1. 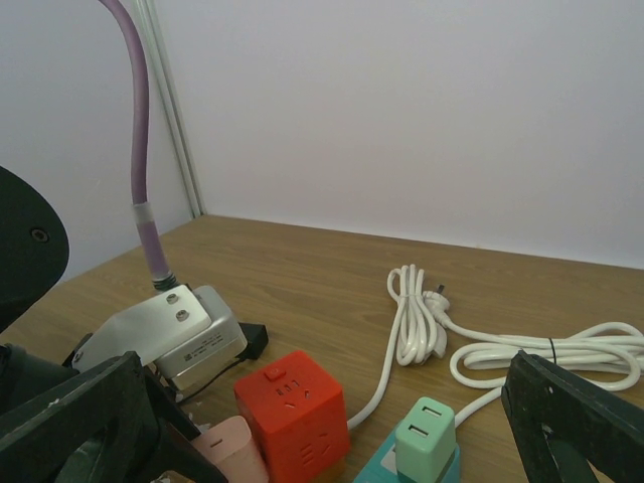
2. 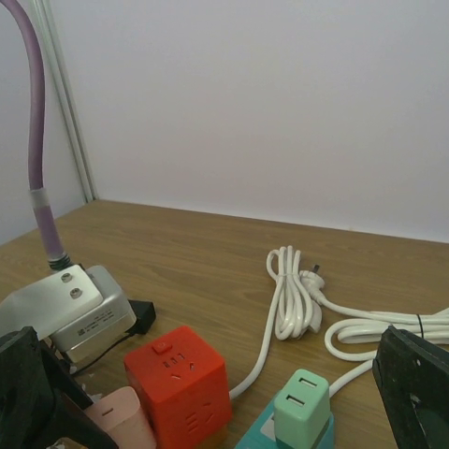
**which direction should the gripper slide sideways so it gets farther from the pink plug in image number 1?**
right

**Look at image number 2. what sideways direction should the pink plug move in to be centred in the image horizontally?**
right

